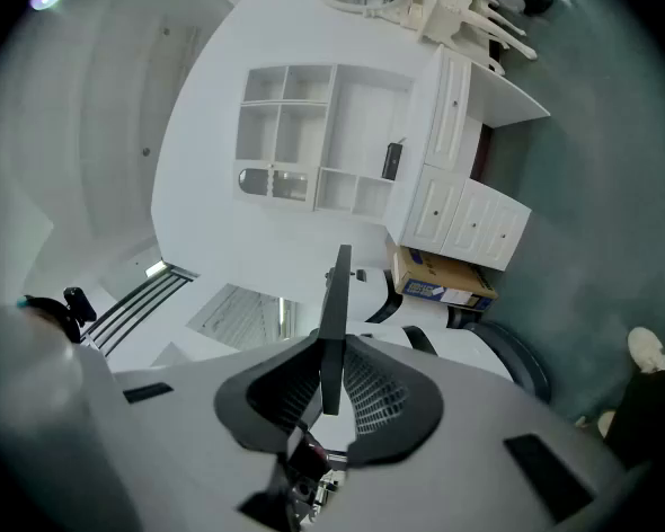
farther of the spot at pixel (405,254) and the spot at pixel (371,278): spot at pixel (371,278)
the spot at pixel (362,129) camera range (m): 0.978
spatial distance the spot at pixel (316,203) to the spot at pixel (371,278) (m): 0.641
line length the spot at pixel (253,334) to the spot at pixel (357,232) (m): 3.223
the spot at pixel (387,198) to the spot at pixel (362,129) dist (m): 0.540
